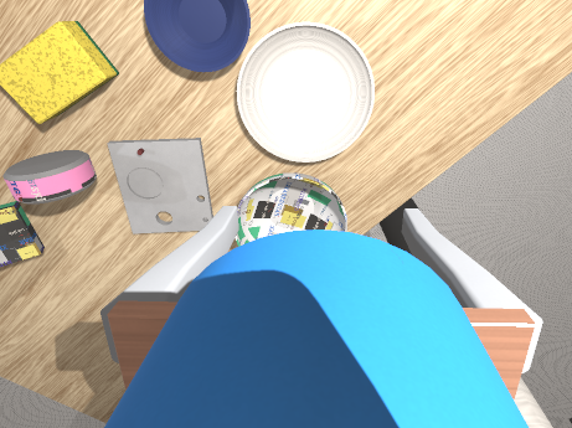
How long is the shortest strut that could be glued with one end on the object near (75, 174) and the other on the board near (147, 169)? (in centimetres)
2.1 centimeters
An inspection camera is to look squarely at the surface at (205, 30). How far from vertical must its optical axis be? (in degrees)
0 degrees
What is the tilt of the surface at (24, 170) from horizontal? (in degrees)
88 degrees
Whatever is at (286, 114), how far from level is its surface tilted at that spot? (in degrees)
0 degrees
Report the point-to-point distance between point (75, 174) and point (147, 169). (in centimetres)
8.2 centimeters
